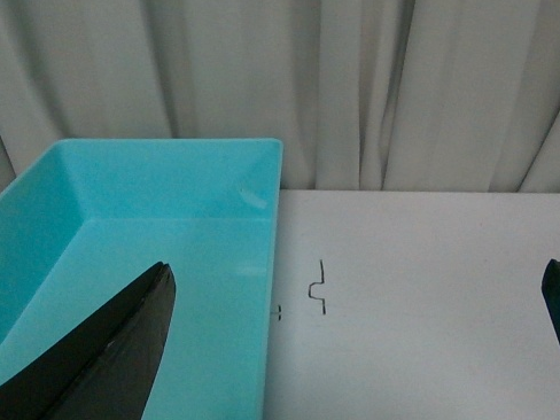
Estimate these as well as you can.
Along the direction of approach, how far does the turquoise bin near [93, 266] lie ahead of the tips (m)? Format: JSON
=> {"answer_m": 0.272}
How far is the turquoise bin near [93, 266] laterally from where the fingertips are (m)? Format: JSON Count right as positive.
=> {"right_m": -0.227}
